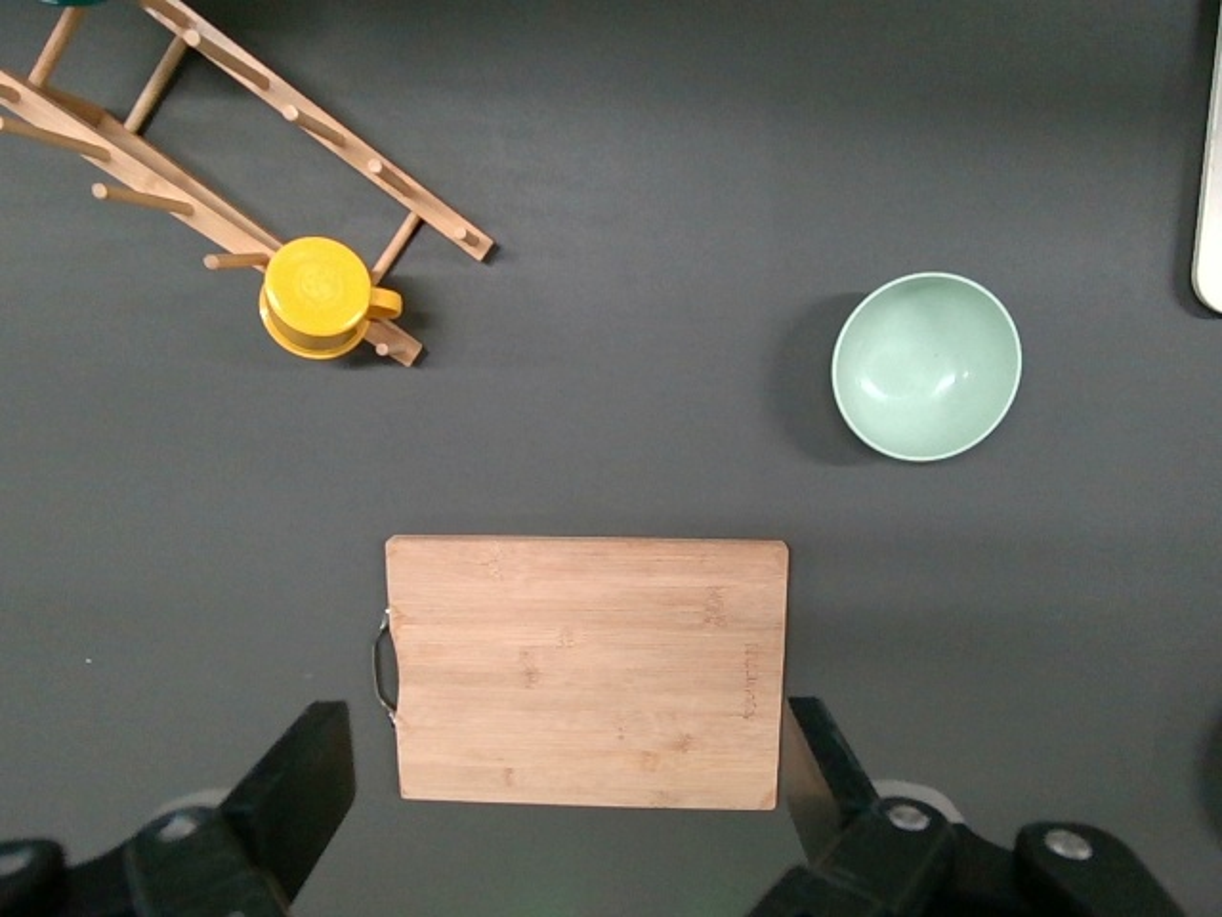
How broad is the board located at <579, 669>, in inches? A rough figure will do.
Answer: About 13 in
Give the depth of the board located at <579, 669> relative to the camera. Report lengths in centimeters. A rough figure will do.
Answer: About 62 cm
